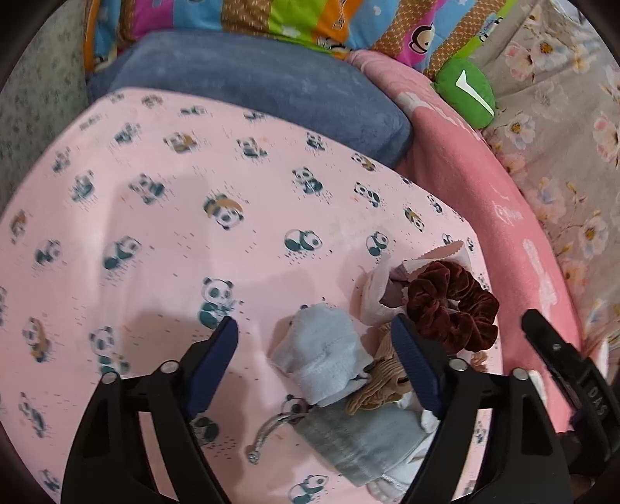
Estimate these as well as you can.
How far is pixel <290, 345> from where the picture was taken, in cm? 12.0 cm
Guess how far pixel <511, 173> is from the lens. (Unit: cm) 79.0 cm
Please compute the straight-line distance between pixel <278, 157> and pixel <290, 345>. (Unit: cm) 19.0 cm
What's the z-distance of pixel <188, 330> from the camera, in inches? 5.2 in
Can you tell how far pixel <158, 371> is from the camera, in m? 0.063 m
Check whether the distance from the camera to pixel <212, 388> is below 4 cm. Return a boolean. false
